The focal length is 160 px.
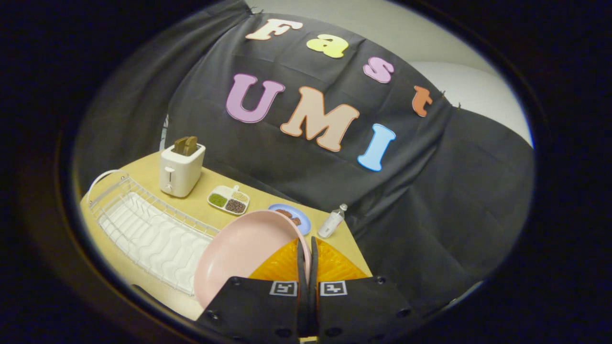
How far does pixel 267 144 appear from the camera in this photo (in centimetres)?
81.7

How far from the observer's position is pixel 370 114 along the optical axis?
0.793m

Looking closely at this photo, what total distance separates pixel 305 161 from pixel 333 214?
0.395 metres

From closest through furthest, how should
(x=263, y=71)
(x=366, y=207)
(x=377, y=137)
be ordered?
(x=263, y=71) → (x=377, y=137) → (x=366, y=207)

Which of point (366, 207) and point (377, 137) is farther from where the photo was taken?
point (366, 207)

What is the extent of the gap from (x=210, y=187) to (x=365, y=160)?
848mm

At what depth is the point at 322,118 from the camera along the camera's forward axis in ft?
2.569

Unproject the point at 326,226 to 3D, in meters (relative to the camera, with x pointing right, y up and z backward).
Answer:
(0.073, -0.228, -0.619)

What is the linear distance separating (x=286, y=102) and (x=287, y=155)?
337 mm

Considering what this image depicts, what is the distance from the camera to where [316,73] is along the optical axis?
26.44 inches

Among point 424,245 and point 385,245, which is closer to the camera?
point 424,245

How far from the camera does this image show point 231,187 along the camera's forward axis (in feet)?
2.240

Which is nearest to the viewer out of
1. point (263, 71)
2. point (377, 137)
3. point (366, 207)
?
point (263, 71)

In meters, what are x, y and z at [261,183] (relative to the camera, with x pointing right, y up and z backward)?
(-0.284, -0.037, -0.911)

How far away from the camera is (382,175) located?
905 millimetres

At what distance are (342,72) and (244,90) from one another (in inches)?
21.95

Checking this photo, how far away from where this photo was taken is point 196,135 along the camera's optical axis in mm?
737

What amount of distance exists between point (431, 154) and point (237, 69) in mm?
1439

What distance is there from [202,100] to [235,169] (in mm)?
554

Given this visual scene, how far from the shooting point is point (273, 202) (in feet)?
2.430

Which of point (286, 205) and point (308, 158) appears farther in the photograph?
point (308, 158)

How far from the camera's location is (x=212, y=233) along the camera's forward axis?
1.285ft

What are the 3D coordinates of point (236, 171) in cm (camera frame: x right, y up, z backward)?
(-42.7, 4.8, -86.5)
